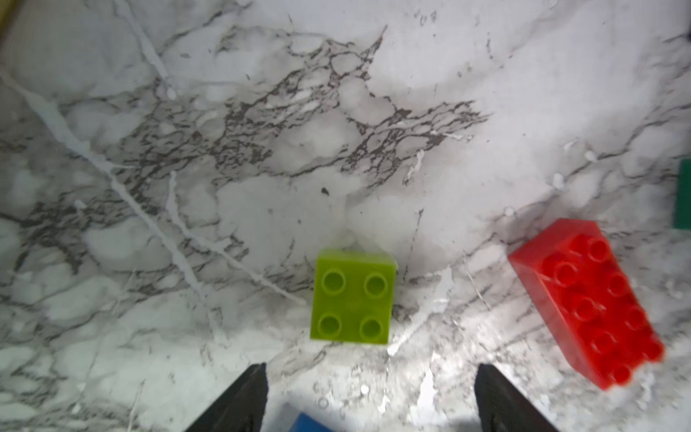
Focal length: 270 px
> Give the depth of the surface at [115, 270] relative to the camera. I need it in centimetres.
12.0 centimetres
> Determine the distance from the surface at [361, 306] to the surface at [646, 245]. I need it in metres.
0.135 metres
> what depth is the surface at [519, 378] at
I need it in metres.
0.120 metres
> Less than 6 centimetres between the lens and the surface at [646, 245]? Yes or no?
no
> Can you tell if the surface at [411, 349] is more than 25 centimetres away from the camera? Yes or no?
no
